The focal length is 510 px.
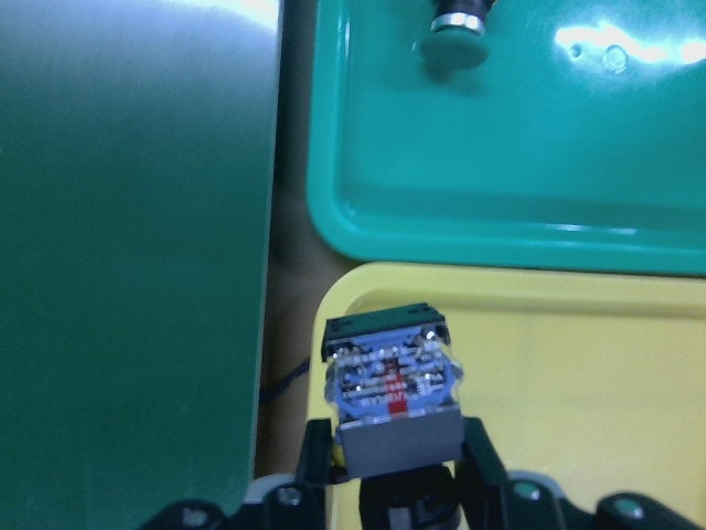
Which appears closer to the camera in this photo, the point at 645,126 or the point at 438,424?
the point at 438,424

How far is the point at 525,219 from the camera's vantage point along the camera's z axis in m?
0.32

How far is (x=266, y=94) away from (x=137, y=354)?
0.411 feet

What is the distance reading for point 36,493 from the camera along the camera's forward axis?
0.21 metres

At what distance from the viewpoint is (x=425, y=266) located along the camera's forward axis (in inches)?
11.18

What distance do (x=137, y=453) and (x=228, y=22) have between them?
0.19 m

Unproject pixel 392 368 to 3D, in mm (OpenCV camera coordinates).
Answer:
(9, 30, 144)

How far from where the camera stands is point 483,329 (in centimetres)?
32.2

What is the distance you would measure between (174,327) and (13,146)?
0.10m

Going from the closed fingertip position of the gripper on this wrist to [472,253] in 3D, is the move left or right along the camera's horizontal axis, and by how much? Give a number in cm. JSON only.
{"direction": "right", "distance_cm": 5.3}

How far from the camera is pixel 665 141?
0.34 m

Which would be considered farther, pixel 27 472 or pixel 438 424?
pixel 27 472

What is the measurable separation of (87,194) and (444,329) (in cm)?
15.7

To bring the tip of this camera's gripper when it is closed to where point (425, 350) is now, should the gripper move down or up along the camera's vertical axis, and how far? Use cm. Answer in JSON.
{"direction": "up", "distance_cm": 3.4}

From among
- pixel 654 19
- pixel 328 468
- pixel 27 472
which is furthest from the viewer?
pixel 654 19

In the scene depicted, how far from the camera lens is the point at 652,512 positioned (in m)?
0.10

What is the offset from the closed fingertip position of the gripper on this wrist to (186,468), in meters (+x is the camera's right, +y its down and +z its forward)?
(-0.088, 0.032, 0.067)

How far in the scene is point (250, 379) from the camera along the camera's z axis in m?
0.23

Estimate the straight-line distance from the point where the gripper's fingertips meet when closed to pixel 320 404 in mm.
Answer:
126

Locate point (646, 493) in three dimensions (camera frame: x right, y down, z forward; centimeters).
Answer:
(20.1, 16.2, 35.5)

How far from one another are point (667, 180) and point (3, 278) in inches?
14.94

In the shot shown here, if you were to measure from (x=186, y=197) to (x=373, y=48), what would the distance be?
5.84 inches

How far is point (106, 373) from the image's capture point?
0.22 meters

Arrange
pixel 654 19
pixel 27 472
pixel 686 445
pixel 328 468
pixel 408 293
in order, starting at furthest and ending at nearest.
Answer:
pixel 686 445 > pixel 654 19 > pixel 408 293 > pixel 27 472 > pixel 328 468

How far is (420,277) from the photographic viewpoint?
0.28m

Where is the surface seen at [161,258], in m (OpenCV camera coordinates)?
(-0.085, -0.001, 0.218)

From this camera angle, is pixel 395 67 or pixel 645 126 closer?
pixel 395 67
